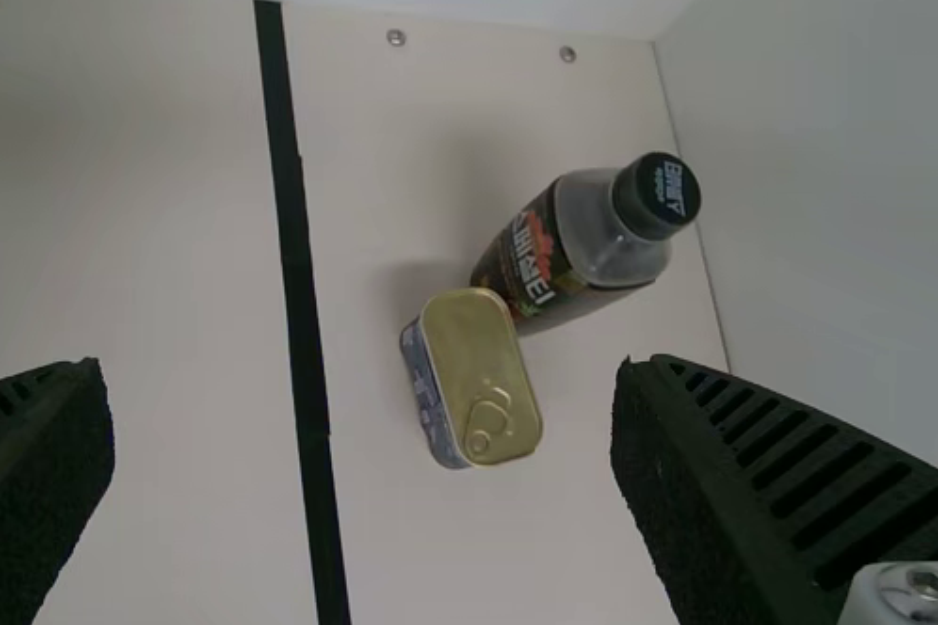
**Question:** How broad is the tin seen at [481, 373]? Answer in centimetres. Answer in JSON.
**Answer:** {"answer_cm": 6.6}

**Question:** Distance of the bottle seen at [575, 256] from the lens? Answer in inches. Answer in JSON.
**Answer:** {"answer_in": 14.6}

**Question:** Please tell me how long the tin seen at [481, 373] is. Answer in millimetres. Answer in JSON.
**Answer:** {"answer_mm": 99}

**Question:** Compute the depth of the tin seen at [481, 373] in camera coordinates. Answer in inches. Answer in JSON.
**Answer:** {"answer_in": 16.5}

